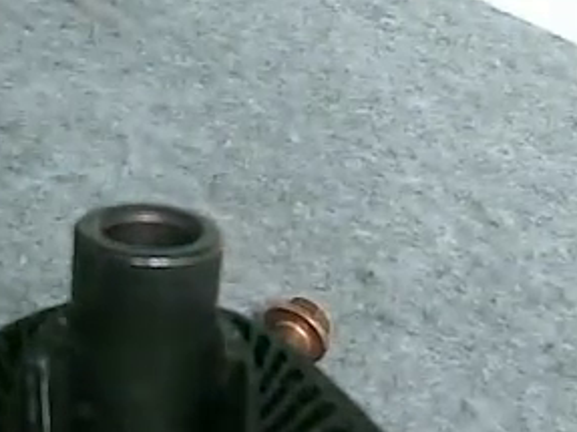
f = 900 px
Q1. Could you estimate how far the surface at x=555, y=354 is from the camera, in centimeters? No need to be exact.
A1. 30 cm.

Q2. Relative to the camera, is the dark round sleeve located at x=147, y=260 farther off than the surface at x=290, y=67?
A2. Nope.

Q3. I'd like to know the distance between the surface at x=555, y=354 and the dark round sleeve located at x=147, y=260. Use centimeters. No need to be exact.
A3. 22 cm.

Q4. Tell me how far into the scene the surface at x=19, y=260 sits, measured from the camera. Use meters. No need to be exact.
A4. 0.27 m.

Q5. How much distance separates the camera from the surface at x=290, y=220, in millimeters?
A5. 315 mm.

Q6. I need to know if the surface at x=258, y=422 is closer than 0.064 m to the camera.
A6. Nope.

